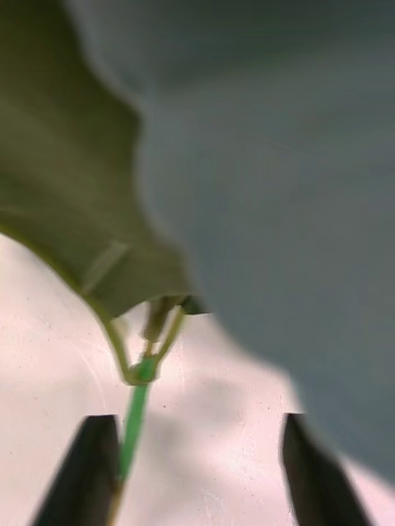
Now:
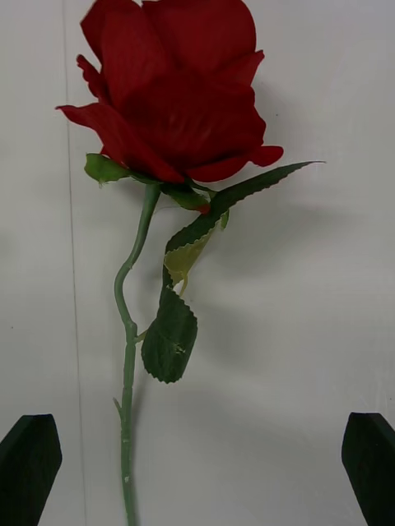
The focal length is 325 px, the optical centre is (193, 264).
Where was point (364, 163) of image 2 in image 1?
out of view
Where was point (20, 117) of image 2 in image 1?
out of view
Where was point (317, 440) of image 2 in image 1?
[289, 200]
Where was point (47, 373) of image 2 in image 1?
out of view
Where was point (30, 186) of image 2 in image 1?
out of view
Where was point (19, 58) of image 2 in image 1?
out of view
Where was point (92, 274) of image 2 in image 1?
out of view
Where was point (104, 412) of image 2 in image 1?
out of view
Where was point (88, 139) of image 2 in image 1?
out of view
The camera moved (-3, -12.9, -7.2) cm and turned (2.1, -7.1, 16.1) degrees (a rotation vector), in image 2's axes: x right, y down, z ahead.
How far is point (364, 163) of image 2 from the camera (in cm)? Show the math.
In image 1: out of view, so can't triangulate
Depth by eye ≈ 15.5 cm
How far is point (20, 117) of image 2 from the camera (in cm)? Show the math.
In image 1: out of view, so can't triangulate
Depth by eye ≈ 18.2 cm
